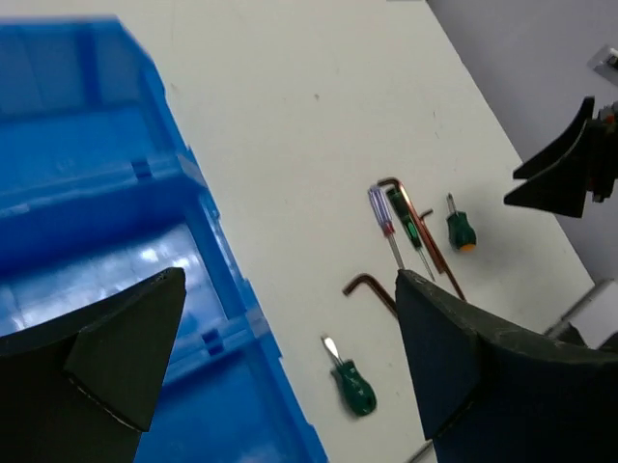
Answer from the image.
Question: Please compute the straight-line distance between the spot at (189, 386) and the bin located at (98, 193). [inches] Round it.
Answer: Approx. 8 in

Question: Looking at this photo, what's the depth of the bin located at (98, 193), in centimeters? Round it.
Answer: Approx. 29 cm

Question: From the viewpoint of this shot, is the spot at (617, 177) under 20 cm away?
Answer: No

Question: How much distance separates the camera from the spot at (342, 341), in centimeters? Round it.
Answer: Approx. 45 cm

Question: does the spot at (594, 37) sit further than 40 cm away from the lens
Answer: Yes

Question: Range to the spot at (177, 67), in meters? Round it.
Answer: Approx. 0.48 m

